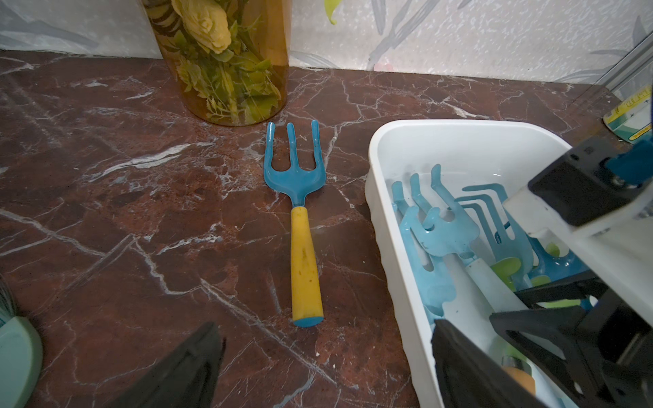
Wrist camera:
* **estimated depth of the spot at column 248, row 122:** 0.30 m.
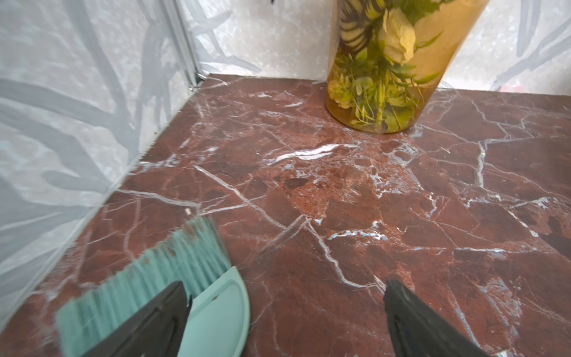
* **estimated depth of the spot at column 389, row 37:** 0.20 m.
